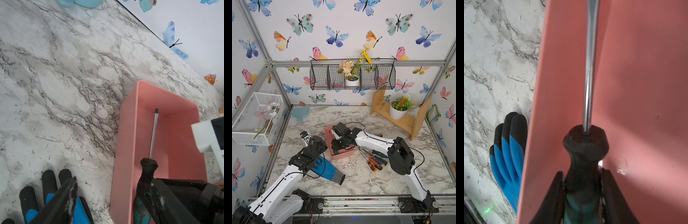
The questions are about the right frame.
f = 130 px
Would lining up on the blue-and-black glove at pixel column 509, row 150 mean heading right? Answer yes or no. no
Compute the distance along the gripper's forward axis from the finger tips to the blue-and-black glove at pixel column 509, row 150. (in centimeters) 6.1 cm
